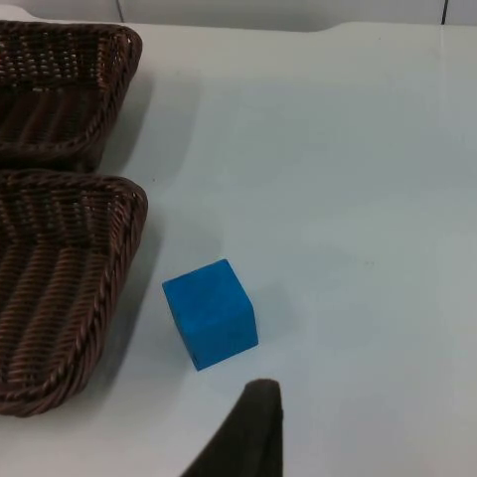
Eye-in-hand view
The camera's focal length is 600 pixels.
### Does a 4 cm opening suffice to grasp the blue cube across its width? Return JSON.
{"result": false}

